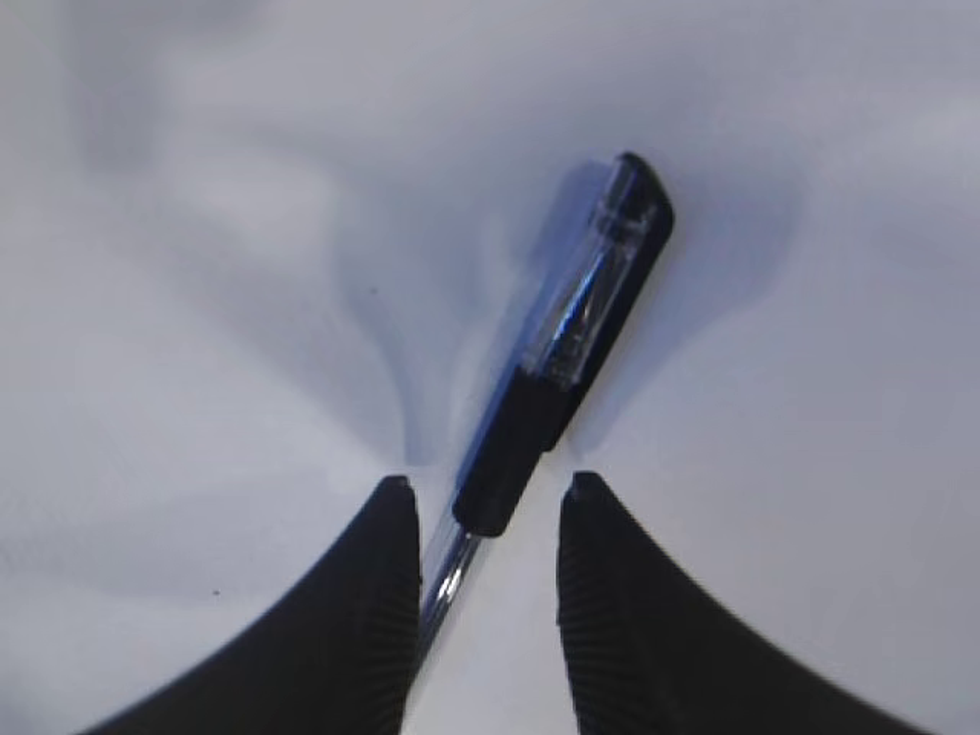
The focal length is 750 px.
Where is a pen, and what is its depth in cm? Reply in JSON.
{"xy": [607, 267], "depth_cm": 11.7}
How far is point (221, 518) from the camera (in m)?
0.14
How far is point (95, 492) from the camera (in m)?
0.13
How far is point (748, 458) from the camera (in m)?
0.14
